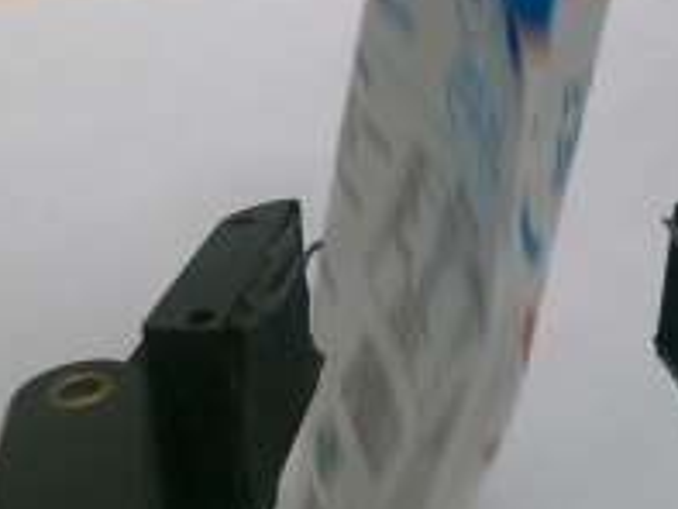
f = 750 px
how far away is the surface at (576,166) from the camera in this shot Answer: 0.321 m.
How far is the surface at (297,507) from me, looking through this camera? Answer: 0.193 m.
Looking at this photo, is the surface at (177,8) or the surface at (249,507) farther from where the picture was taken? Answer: The surface at (177,8).
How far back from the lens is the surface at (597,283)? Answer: 0.266 m.
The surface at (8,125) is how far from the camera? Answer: 0.293 m.
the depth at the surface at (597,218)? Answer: 0.295 m.
